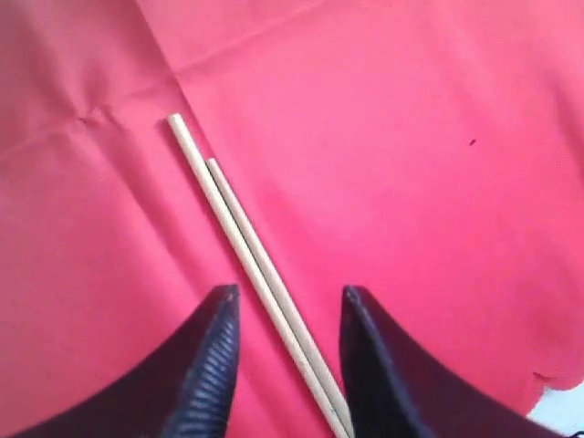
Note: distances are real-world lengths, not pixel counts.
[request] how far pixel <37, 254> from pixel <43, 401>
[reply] Best guess: 7 centimeters.
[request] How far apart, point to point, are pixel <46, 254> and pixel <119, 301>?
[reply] Best guess: 4 centimeters.
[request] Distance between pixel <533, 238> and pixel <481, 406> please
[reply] I'd say 21 centimeters.
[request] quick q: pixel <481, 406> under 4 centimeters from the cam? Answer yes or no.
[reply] no
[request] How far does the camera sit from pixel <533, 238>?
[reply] Maybe 25 centimeters.
